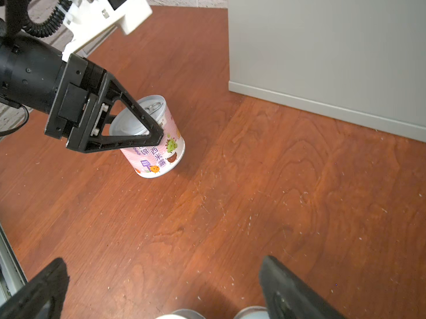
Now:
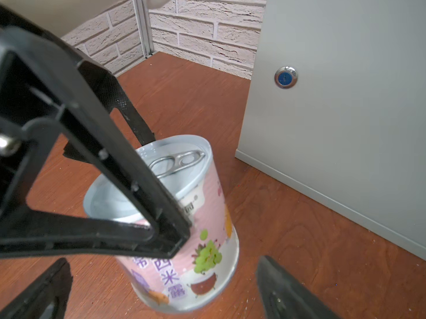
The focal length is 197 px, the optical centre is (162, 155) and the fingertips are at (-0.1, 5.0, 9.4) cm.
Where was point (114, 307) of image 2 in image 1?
[126, 245]
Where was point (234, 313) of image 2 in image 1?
[238, 230]
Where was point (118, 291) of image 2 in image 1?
[129, 232]
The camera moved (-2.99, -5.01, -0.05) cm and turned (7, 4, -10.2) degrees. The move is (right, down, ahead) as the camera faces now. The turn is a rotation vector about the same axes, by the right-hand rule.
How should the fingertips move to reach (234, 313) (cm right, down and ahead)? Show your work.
In image 1: (238, 230)
Lens distortion: small, but non-square pixels can throw off triangulation
Depth by eye ≈ 24.6 cm
Right of the camera ≈ 9.1 cm
Down from the camera ≈ 18.6 cm
Offset = (right, down, depth) − fingertips = (9.1, 18.6, 24.6) − (-0.1, 5.0, 9.4) = (9.2, 13.6, 15.2) cm
Between the fingers? no
